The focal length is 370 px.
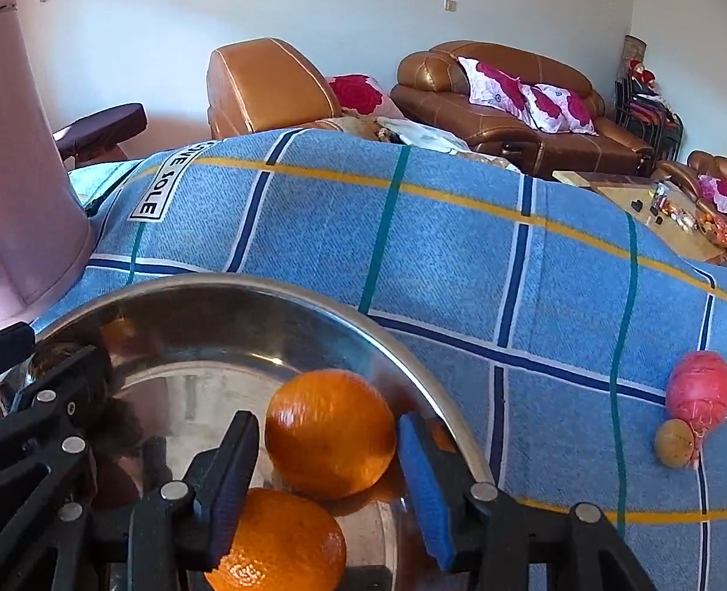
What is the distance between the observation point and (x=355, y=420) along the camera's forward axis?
107 mm

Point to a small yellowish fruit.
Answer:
[674,443]

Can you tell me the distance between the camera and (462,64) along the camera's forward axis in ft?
6.329

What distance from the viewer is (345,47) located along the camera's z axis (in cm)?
193.5

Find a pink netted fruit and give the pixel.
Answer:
[701, 390]

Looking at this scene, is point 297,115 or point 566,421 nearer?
point 566,421

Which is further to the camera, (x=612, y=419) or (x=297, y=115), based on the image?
(x=297, y=115)

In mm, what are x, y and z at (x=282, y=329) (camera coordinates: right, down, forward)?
(-36, 15, 161)

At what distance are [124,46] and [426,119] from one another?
180.0cm

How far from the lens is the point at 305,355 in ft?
0.530

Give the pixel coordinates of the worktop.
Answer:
[441, 250]

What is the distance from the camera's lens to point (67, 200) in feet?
0.661

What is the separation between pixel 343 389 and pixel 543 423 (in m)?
0.112

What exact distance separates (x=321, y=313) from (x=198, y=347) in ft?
0.222

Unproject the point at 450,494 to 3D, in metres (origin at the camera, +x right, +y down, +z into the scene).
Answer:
(0.020, 0.044, 0.072)

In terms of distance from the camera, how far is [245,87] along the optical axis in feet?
3.006

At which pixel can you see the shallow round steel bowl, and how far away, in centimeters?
[203, 297], 16.3 centimeters

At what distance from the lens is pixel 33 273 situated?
175mm

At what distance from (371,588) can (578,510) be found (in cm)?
8.5

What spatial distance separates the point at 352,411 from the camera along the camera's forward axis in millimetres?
108
